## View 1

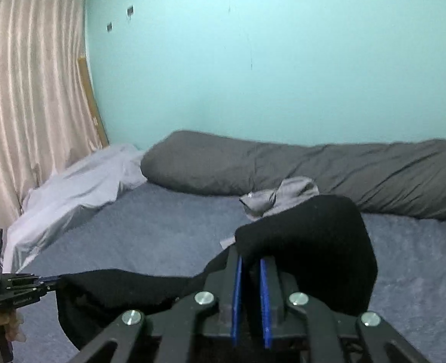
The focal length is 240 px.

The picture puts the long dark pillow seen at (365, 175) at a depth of 81 cm.
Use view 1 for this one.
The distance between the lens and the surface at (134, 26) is 138 cm.
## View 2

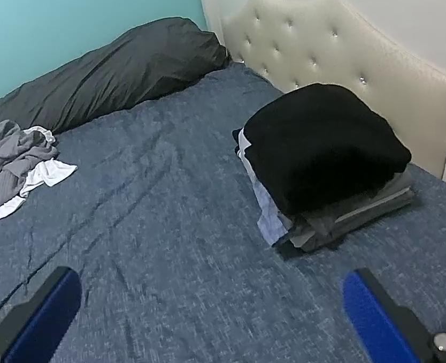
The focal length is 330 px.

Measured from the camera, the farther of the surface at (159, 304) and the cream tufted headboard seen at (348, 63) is the cream tufted headboard seen at (348, 63).
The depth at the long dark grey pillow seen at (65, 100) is 117 cm.
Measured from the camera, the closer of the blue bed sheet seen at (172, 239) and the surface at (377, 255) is the surface at (377, 255).
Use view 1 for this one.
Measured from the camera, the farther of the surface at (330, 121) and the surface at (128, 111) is the surface at (128, 111).
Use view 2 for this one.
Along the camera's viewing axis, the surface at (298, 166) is 45 cm out.
